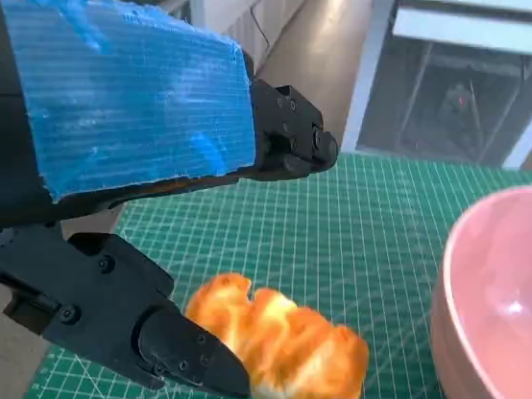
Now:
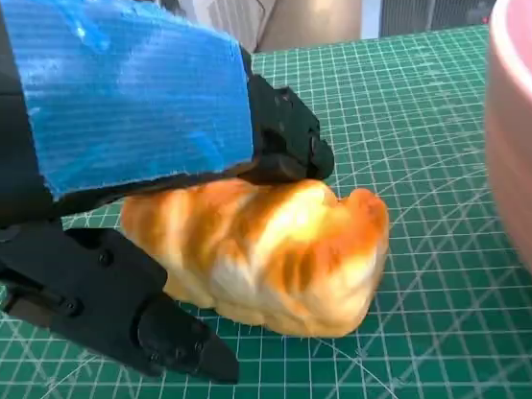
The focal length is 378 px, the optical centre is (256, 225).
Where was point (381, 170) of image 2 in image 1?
[362, 281]
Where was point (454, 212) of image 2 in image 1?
[408, 326]
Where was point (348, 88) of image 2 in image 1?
[345, 200]
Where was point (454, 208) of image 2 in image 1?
[408, 323]
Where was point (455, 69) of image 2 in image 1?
[426, 202]
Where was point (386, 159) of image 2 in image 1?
[367, 273]
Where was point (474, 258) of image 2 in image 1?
[416, 366]
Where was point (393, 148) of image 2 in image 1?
[372, 264]
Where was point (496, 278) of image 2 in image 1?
[426, 384]
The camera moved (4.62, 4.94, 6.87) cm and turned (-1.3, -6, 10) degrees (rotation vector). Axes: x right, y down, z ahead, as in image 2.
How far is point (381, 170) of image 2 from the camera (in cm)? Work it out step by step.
Match in image 1: (362, 281)
Lens distortion: small
With the camera's turn undone = (362, 281) rotated by (1.3, 6, -10) degrees = (413, 251)
Parallax in y = 251 - 170 = 81 px
Pixels from centre = 251 - 225 = 26 px
Depth = (focal length · move down - pixels from centre · move ahead) / parallax = (378 · 4.94 - 26 · 6.87) / 81 = (1867.32 - 178.62) / 81 = 1688.7 / 81 = 20.8 cm
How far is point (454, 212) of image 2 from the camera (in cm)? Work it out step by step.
Match in image 1: (408, 326)
Lens distortion: small
With the camera's turn undone = (408, 326) rotated by (1.3, 6, -10) degrees = (471, 289)
Parallax in y = 289 - 212 = 77 px
Pixels from centre = 289 - 225 = 64 px
Depth = (focal length · move down - pixels from centre · move ahead) / parallax = (378 · 4.94 - 64 · 6.87) / 77 = (1867.32 - 439.68) / 77 = 1427.64 / 77 = 18.5 cm
